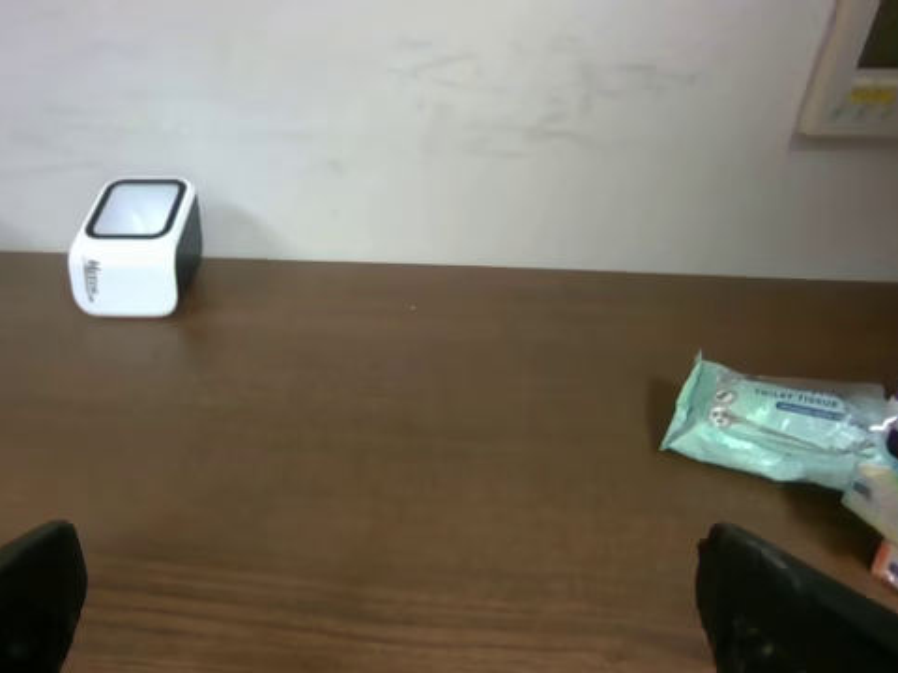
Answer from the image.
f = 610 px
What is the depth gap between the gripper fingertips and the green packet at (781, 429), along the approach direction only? Approx. 219 millimetres.
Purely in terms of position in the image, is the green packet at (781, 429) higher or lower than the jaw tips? Higher.
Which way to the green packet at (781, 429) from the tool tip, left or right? Right.
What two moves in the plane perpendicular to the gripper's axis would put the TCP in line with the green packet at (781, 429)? 226 millimetres to the right / 120 millimetres down.
